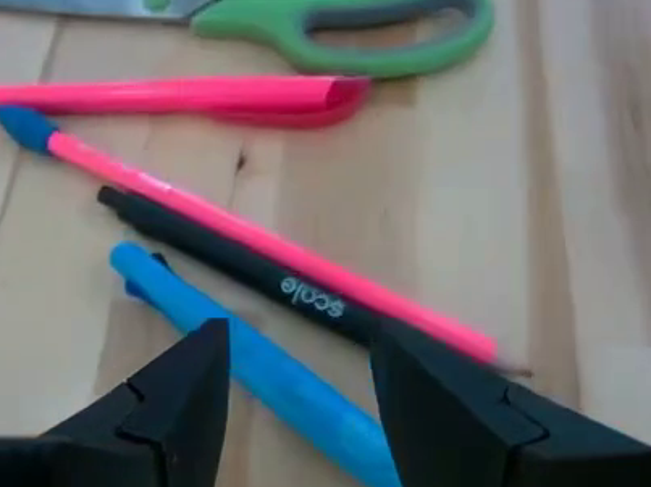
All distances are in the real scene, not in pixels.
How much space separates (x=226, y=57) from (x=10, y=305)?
11.1 cm

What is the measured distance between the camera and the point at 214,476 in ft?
0.285

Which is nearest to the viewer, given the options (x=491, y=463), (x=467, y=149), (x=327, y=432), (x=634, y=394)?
(x=491, y=463)

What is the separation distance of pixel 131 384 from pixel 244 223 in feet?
0.292

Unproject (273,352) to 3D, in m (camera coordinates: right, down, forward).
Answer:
(-0.014, 0.029, 0.137)

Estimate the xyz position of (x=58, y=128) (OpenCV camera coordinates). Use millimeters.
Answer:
(-87, -38, 162)

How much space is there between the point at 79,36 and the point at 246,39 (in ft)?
0.206

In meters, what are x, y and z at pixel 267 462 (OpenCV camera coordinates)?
(-0.016, 0.059, 0.138)

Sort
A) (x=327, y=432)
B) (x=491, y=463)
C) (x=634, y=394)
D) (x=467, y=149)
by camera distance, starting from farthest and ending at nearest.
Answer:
(x=467, y=149) > (x=634, y=394) > (x=327, y=432) > (x=491, y=463)

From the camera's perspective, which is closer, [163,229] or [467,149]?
[163,229]

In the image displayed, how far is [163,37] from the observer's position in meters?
0.187

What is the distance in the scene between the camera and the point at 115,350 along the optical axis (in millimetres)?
145

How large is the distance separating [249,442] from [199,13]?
146 mm

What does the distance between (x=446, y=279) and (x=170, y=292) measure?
0.080 m

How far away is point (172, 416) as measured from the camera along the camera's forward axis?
0.063 m

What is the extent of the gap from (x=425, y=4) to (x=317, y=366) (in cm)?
13.2

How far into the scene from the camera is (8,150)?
0.166 meters

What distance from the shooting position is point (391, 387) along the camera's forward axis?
9.4 centimetres

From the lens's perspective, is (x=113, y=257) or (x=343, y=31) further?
(x=343, y=31)

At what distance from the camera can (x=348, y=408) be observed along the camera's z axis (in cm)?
13.4

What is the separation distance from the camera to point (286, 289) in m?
0.147

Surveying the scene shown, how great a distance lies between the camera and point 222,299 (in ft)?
0.502
